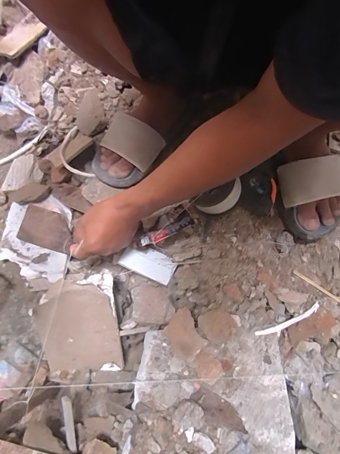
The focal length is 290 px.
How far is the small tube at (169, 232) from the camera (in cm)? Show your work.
Edge pixels: (138, 244), (194, 220)
Physical size ≈ 9.4 cm
Size in pixels = sqrt((194 - 138)^2 + (244 - 220)^2) = 61 px
Depth = focal length * physical size / size in pixels = 290 * 9.4 / 61 = 44.7 cm
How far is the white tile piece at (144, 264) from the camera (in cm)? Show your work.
Edge pixels: (124, 251), (173, 274)
Physical size ≈ 8.9 cm
Size in pixels = sqrt((173 - 124)^2 + (274 - 251)^2) = 54 px
Depth = focal length * physical size / size in pixels = 290 * 8.9 / 54 = 47.8 cm
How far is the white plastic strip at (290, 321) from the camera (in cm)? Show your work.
Edge pixels: (255, 335), (319, 304)
Physical size ≈ 11.5 cm
Size in pixels = sqrt((319 - 255)^2 + (335 - 304)^2) = 71 px
Depth = focal length * physical size / size in pixels = 290 * 11.5 / 71 = 47.0 cm
